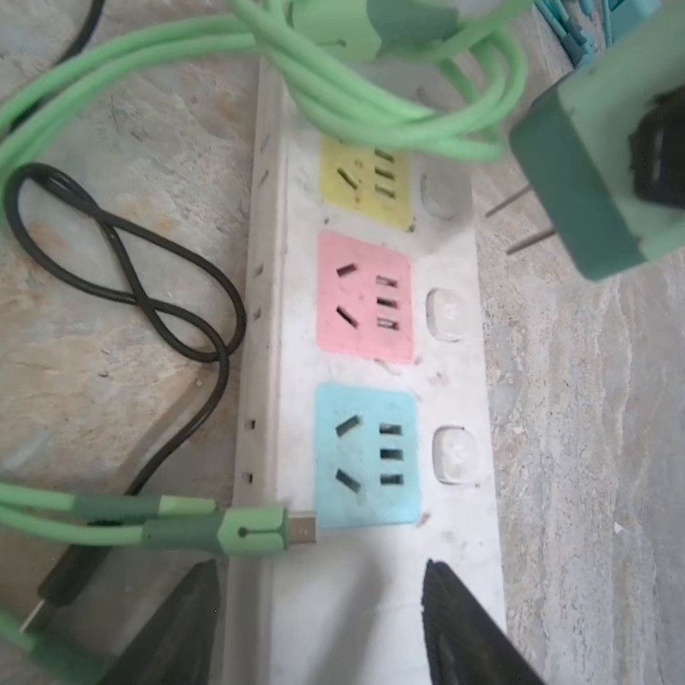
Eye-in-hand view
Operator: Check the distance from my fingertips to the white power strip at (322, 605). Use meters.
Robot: 0.007
